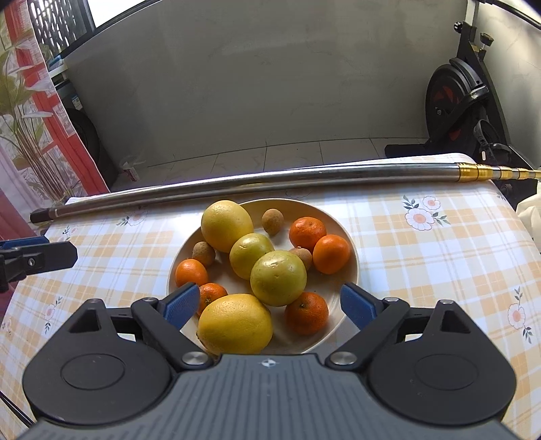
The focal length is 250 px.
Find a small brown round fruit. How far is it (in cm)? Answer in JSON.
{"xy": [273, 219], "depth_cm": 28.7}
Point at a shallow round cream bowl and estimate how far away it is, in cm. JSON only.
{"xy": [286, 343], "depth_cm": 20.6}
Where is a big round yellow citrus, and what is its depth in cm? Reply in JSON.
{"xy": [235, 324], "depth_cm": 17.2}
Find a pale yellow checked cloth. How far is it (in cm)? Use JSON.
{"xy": [429, 243], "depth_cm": 24.9}
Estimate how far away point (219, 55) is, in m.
1.020
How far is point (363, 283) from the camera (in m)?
0.237
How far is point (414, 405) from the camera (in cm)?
3.5
